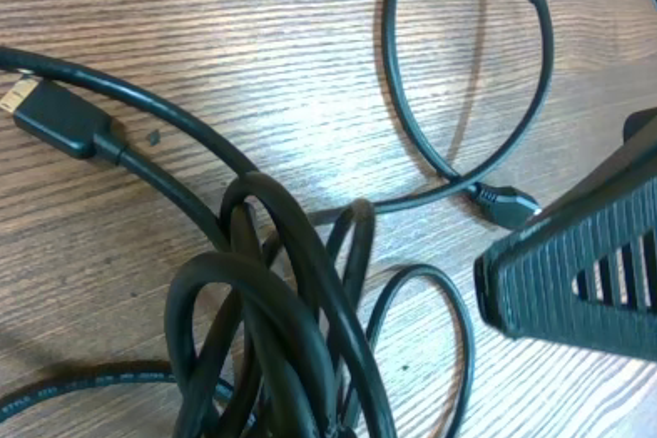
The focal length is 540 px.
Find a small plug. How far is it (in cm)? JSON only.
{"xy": [505, 203], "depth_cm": 28.3}
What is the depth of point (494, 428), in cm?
30.6
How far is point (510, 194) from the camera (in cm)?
28.6
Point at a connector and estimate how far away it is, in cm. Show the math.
Pixel: (56, 116)
Endpoints: (11, 90), (120, 151)
Apparent size = √((120 − 11)² + (151 − 90)²) = 125 px
Actual size ≈ 3.2 cm
Distance = focal length × actual size ÷ apparent size = 540 × 3.2 ÷ 125 = 13.8 cm
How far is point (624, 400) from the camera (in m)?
0.42
